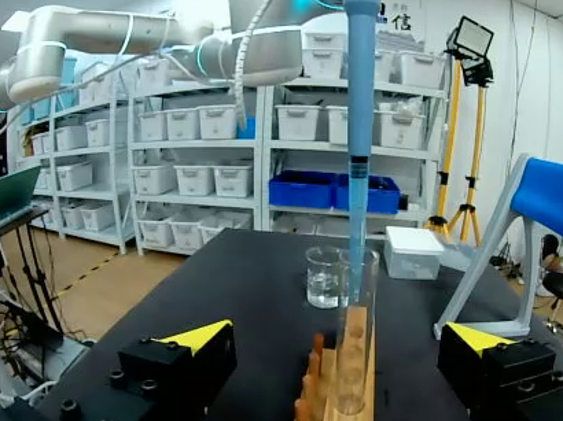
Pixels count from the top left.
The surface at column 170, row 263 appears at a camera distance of 222 cm.
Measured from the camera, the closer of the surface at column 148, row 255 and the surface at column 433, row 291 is the surface at column 433, row 291.
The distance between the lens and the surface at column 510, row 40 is 164 cm.
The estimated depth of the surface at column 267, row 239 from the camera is 74 cm.
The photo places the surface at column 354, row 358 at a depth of 15 cm.
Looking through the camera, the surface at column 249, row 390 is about 28 cm away.
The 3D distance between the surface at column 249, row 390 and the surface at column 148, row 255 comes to 239 cm.
